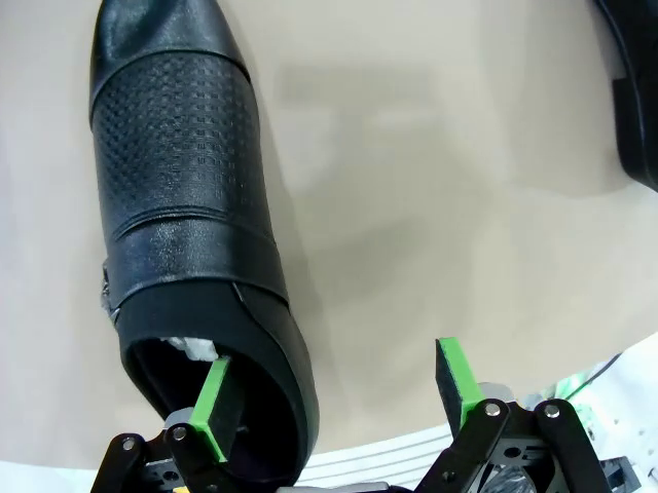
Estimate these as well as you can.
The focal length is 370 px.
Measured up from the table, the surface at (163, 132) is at six centimetres.
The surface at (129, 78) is five centimetres above the table.
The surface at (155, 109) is five centimetres above the table.
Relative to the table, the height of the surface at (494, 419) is thirteen centimetres.
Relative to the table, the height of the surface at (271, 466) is nine centimetres.
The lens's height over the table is twenty centimetres.
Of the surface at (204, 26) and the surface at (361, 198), the surface at (204, 26) is higher.
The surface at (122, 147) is six centimetres above the table.
